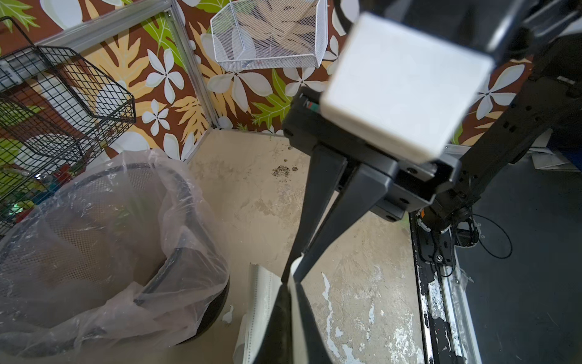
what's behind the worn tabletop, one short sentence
A brown, orange and white floral-patterned covering is behind the tabletop.
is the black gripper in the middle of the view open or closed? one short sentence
It's closed or nearly closed, with its fingertips almost together.
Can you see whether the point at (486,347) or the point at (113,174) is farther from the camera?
point at (486,347)
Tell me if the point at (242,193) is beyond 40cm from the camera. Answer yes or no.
Yes.
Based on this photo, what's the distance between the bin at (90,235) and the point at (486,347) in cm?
71.4
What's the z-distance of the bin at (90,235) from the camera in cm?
34.6
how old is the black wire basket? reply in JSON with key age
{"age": "can't tell from the photo"}
